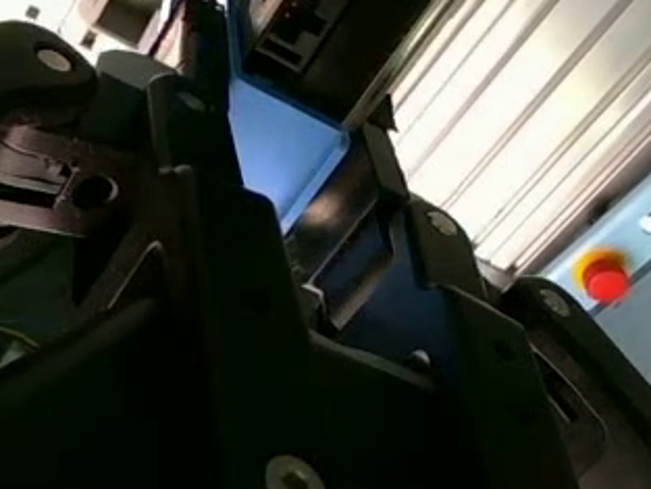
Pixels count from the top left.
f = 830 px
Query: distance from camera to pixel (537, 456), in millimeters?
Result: 89 millimeters
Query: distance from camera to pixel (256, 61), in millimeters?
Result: 138 millimeters
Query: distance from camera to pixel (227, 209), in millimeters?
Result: 92 millimeters
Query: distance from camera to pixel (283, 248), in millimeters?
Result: 93 millimeters
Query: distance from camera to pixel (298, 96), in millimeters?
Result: 141 millimeters
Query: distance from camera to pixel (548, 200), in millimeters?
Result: 617 millimeters
